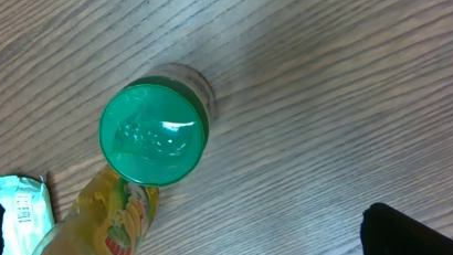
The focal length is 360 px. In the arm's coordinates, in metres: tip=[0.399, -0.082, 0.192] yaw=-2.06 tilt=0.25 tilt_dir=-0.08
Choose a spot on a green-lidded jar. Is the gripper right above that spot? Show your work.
Green-lidded jar: at (156, 117)
Where the gripper would land: (217, 83)
Error right in the image ~ -0.032 m
Error up in the image ~ -0.006 m
Image right, in the arm's axes = (cos(yaw), sin(yaw)) = (cos(-2.06), sin(-2.06)) = (-0.470, -0.883)
Image up, in the arm's axes = (-sin(yaw), cos(yaw)) = (0.883, -0.470)
Move = error right * image right + error up * image up = -0.032 * (-0.470, -0.883) + (-0.006) * (0.883, -0.470) = (0.010, 0.031) m
Target = tip + move = (0.399, -0.082) + (0.010, 0.031) = (0.409, -0.051) m
Length of the move = sqrt(0.010**2 + 0.031**2) = 0.033 m
Lined up (within 0.02 m)? 0.033 >= 0.02, so no
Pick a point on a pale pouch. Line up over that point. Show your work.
Pale pouch: at (16, 191)
Where the gripper would land: (217, 83)
Error right in the image ~ -0.173 m
Error up in the image ~ -0.099 m
Image right, in the arm's axes = (cos(yaw), sin(yaw)) = (cos(-2.06), sin(-2.06)) = (-0.470, -0.883)
Image up, in the arm's axes = (-sin(yaw), cos(yaw)) = (0.883, -0.470)
Move = error right * image right + error up * image up = -0.173 * (-0.470, -0.883) + (-0.099) * (0.883, -0.470) = (-0.006, 0.199) m
Target = tip + move = (0.399, -0.082) + (-0.006, 0.199) = (0.393, 0.117) m
Length of the move = sqrt((-0.006)**2 + 0.199**2) = 0.199 m
Lined up before the move (within 0.02 m)? 0.199 >= 0.02, so no
